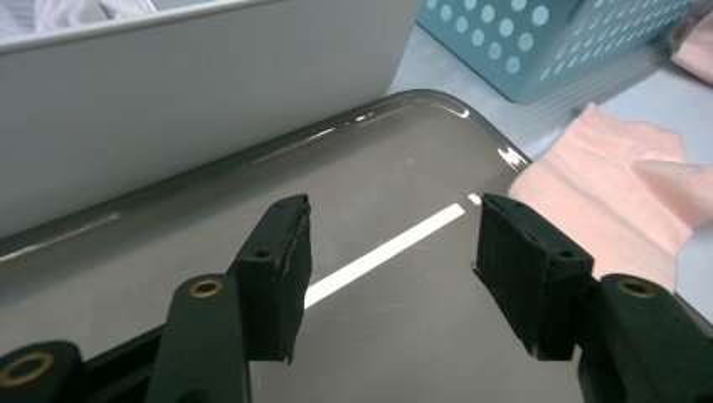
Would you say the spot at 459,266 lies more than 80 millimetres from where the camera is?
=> yes
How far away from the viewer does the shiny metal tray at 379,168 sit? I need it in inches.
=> It's about 7.2 inches away.
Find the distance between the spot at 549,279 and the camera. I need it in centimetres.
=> Roughly 7.1 centimetres from the viewpoint.
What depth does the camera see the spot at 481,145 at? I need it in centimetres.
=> I'd estimate 20.2 centimetres.
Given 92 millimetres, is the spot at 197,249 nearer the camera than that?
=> no
